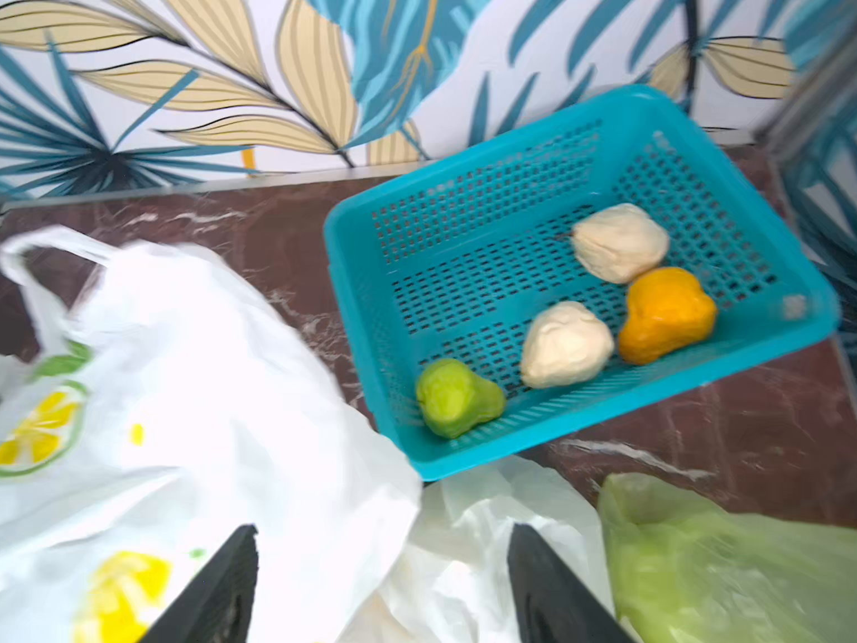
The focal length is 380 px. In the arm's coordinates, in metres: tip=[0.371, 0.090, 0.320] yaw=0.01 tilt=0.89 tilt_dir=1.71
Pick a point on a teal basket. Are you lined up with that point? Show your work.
Teal basket: at (723, 370)
Going straight down, the gripper lands at: (432, 518)
Offset right in the image ≈ 0.220 m
Offset up in the image ≈ 0.096 m
Image right, in the arm's axes = (cos(yaw), sin(yaw)) = (cos(0.01), sin(0.01)) = (1.000, 0.010)
Image up, in the arm's axes = (-sin(yaw), cos(yaw)) = (-0.010, 1.000)
Move = offset right × image right + offset up × image up = 0.220 × (1.000, 0.010) + 0.096 × (-0.010, 1.000) = (0.219, 0.098) m
Target = tip + move = (0.371, 0.090) + (0.219, 0.098) = (0.590, 0.188) m
Length of the move = √(0.219² + 0.098²) = 0.240 m
Lined up (within 0.02 m)? 0.240 ≥ 0.02, so no
